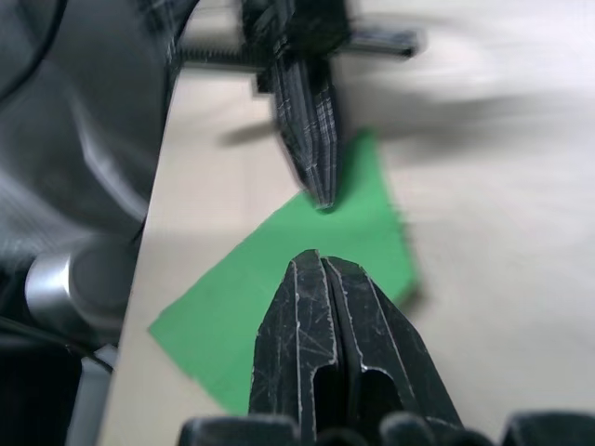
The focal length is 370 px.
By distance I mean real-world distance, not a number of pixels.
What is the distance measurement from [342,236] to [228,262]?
0.05 metres

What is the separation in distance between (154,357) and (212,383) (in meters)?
0.02

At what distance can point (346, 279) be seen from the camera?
0.08 metres

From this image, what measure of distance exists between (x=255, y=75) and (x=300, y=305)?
0.463ft

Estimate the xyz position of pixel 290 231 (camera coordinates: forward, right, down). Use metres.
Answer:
(0.147, -0.003, 0.004)

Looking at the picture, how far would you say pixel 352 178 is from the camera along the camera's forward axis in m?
0.16

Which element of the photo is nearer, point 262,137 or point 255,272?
point 255,272

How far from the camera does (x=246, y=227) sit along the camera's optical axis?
15.0 cm

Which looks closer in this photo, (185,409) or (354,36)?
(185,409)

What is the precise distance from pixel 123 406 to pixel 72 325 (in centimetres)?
21.9

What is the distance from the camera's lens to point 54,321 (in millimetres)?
285

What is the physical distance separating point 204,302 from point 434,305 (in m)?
0.08

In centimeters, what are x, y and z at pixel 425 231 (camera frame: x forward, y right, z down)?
(13.8, 4.8, 0.4)

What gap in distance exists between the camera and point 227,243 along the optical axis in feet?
0.48

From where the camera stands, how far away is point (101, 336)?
11.74 inches

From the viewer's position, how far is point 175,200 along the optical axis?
162 millimetres

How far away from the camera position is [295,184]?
0.16 meters

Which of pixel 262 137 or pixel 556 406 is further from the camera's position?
pixel 262 137

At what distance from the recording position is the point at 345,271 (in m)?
0.08

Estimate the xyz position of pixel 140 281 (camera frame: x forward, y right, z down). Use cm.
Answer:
(13.9, -6.1, 2.3)

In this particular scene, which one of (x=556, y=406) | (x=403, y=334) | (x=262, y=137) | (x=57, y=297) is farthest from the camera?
(x=57, y=297)

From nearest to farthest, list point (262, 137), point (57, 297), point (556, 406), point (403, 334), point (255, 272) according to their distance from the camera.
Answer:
1. point (403, 334)
2. point (556, 406)
3. point (255, 272)
4. point (262, 137)
5. point (57, 297)

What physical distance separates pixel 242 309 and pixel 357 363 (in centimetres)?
7.5
